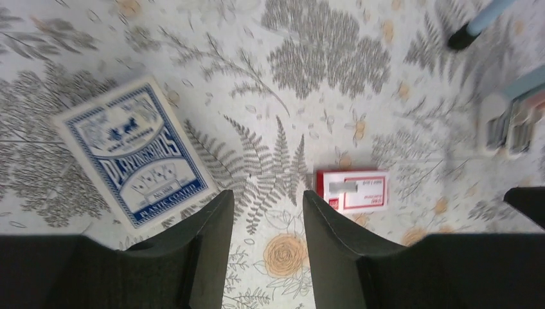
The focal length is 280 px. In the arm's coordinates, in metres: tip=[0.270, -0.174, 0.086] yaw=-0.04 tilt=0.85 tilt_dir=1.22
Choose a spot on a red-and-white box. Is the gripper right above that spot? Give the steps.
Red-and-white box: pixel (364, 199)
Going straight down, the gripper lands at: (238, 173)
Offset right in the picture: about 0.109 m
Offset up in the picture: about -0.025 m
Picture right, in the arm's axes = (cos(yaw), sin(yaw)) = (cos(-0.04), sin(-0.04)) = (0.999, -0.040)
Picture up, in the arm's axes = (-sin(yaw), cos(yaw)) = (0.040, 0.999)
Move = offset right * picture right + offset up * picture up = 0.109 * (0.999, -0.040) + (-0.025) * (0.040, 0.999) = (0.108, -0.029) m
Goal = tip + move = (0.270, -0.174) + (0.108, -0.029) = (0.378, -0.203) m
Length of the move = sqrt(0.108^2 + (-0.029)^2) = 0.112 m
Lined up (within 0.02 m)? 0.112 >= 0.02, so no
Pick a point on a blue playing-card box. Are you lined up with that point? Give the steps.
Blue playing-card box: pixel (123, 136)
Going straight down, the gripper lands at: (238, 173)
Offset right in the picture: about -0.079 m
Offset up in the picture: about 0.030 m
Picture right, in the arm's axes = (cos(yaw), sin(yaw)) = (cos(-0.04), sin(-0.04)) = (0.999, -0.040)
Picture up, in the arm's axes = (-sin(yaw), cos(yaw)) = (0.040, 0.999)
Move = offset right * picture right + offset up * picture up = -0.079 * (0.999, -0.040) + 0.030 * (0.040, 0.999) = (-0.078, 0.033) m
Goal = tip + move = (0.270, -0.174) + (-0.078, 0.033) = (0.192, -0.141) m
Length of the move = sqrt((-0.078)^2 + 0.033^2) = 0.085 m
Lined up (within 0.02 m)? 0.085 >= 0.02, so no
